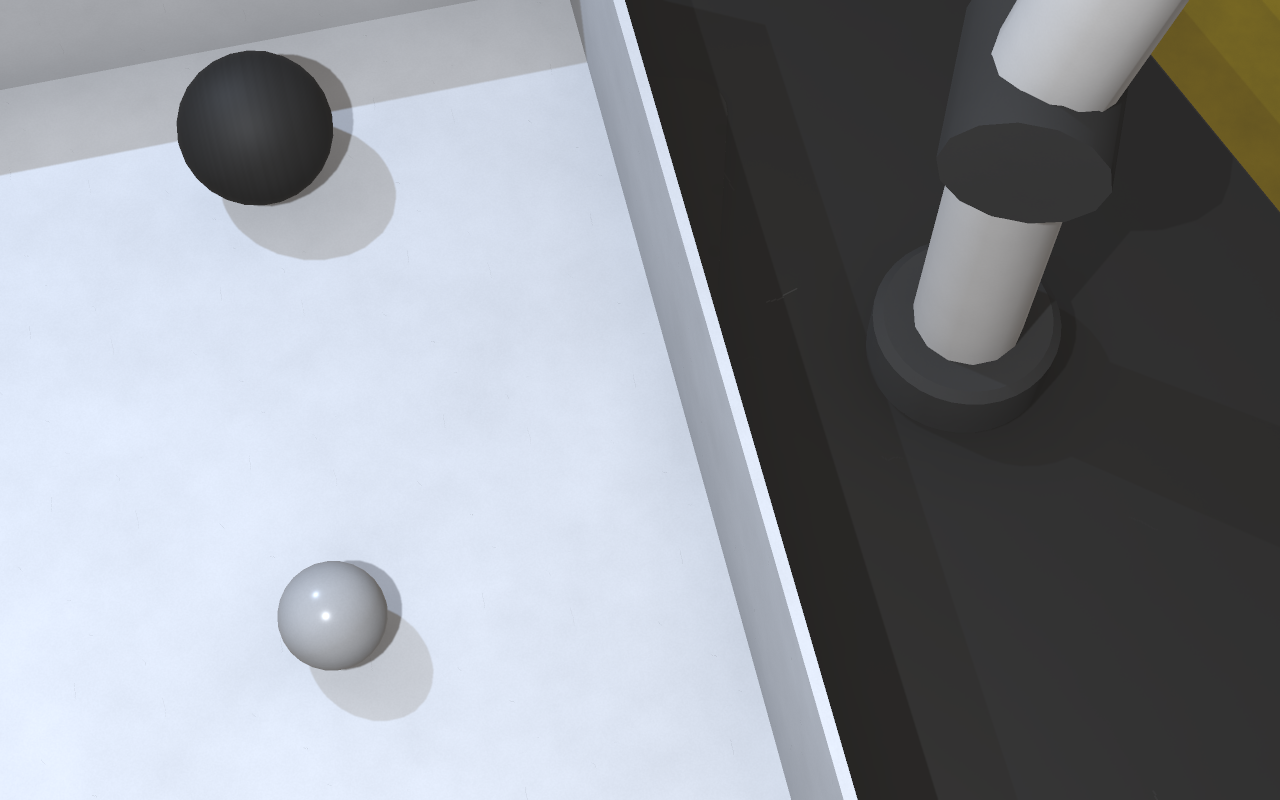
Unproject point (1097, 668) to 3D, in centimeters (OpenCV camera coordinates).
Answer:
(18.4, 10.8, 82.8)

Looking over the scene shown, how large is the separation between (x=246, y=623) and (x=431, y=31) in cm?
29.8

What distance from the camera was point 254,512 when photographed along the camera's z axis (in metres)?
0.85

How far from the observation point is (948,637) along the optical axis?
833mm

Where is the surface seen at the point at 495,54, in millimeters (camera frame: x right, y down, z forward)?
(-67, -160, 953)

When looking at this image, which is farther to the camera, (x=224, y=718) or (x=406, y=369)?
(x=406, y=369)

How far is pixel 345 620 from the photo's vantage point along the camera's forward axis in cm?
78.9

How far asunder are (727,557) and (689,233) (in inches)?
5.52

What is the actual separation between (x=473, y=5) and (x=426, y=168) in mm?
92

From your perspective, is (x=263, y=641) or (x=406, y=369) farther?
(x=406, y=369)

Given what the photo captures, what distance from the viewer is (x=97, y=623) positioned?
2.721 ft

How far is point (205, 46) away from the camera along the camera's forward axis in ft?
3.11

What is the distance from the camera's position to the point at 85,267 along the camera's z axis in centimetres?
90.1

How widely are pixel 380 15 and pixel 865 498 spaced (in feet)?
1.06

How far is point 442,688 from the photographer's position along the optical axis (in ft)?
2.69

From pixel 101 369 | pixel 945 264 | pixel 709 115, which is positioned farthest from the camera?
pixel 709 115

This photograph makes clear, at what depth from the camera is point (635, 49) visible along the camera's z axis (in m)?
0.81

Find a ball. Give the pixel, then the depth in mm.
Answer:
(332,615), 788 mm
